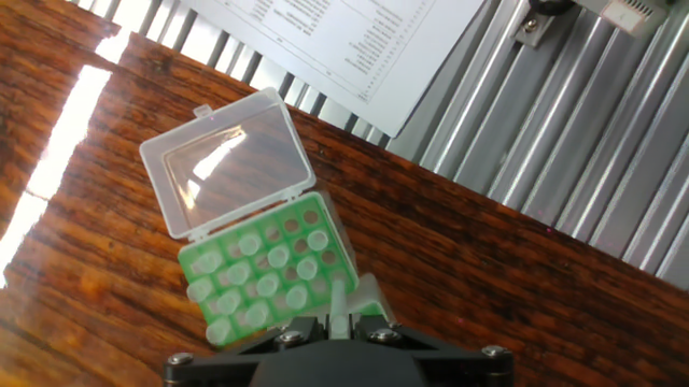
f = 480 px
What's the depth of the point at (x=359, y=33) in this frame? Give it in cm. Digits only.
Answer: 50.4
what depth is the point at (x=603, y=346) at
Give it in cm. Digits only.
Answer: 51.7
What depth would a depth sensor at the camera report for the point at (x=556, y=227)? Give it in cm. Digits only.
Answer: 51.3
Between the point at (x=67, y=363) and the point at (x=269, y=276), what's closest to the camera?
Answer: point at (x=269, y=276)
